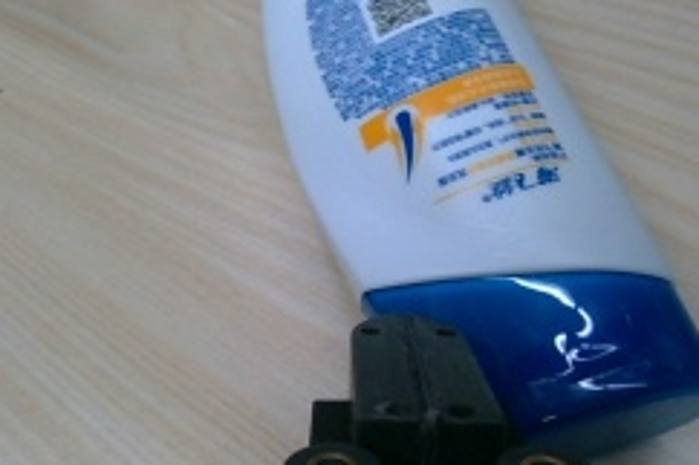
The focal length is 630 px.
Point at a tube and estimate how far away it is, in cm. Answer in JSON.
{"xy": [486, 232], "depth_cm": 11.7}
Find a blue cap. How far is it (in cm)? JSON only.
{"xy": [593, 356], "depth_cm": 10.4}
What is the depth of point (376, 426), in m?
0.07
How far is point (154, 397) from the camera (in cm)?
14.4
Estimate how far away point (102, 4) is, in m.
0.21
